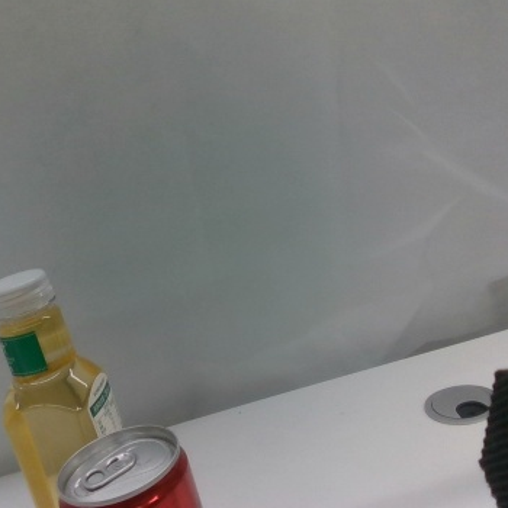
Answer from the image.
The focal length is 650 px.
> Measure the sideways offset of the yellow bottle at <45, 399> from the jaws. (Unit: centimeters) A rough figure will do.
10 cm to the left
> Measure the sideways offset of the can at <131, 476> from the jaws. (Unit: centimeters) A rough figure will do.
3 cm to the left
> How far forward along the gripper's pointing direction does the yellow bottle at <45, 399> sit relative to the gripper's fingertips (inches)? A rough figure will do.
About 10 in
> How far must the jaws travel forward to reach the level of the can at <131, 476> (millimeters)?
About 116 mm
